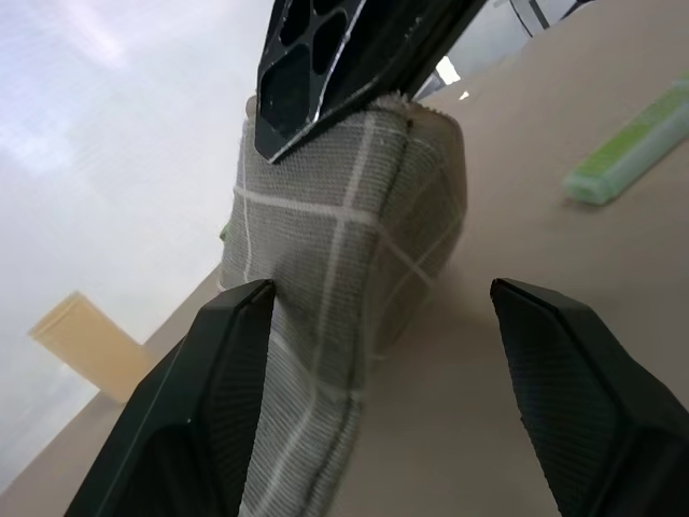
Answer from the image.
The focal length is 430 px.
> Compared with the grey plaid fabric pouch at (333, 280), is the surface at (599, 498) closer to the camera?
Yes.
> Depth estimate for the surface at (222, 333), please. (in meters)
0.072 m.
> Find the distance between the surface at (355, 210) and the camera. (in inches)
3.4 in.
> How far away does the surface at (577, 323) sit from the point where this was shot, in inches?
2.9 in.
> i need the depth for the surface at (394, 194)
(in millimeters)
85 mm.
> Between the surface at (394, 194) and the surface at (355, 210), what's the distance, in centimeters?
0.8 cm.
